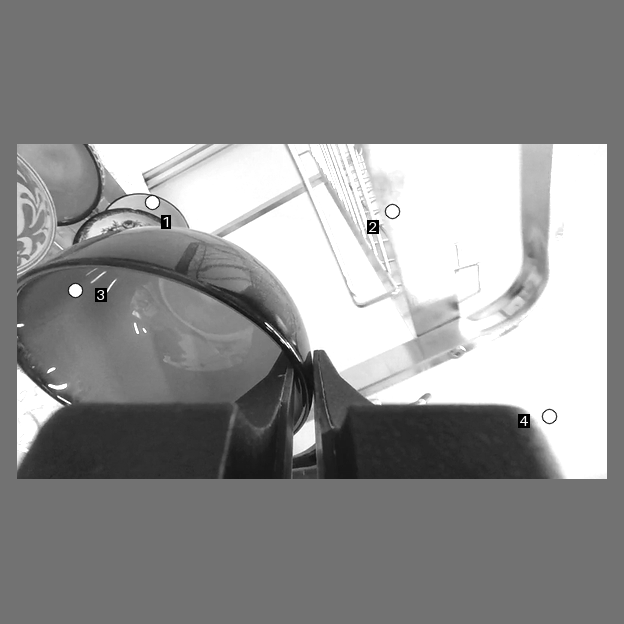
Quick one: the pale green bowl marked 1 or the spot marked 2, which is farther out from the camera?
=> The pale green bowl marked 1, by depth.
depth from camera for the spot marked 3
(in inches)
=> 5.6 inches or so.
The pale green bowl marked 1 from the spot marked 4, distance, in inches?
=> Estimated: 32.1 inches.
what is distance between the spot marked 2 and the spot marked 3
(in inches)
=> Looks like 5.8 inches.
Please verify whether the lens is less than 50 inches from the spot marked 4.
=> Yep
